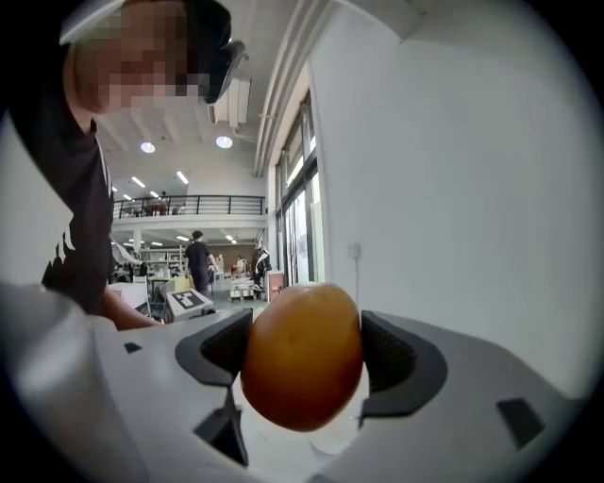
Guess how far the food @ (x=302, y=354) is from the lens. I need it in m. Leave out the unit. 0.07
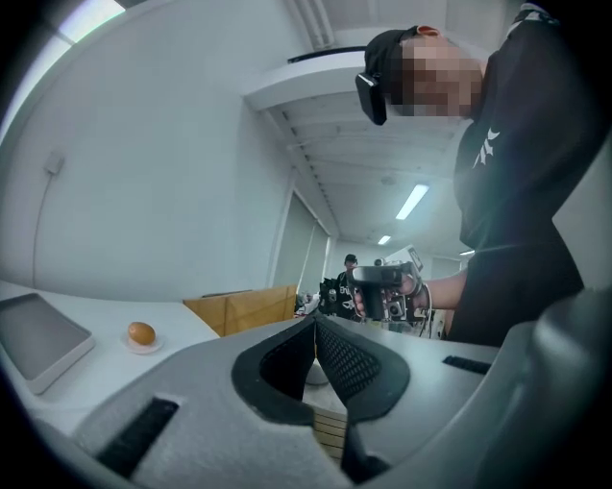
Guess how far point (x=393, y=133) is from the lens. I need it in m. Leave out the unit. 1.22
